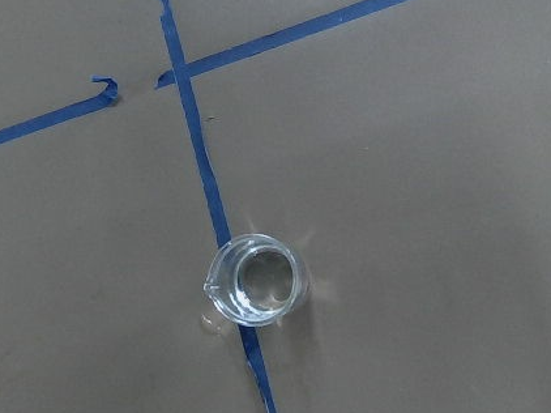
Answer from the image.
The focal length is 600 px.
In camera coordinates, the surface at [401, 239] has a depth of 37 centimeters.
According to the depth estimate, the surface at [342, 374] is 37 centimeters from the camera.
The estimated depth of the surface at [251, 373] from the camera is 38 centimeters.
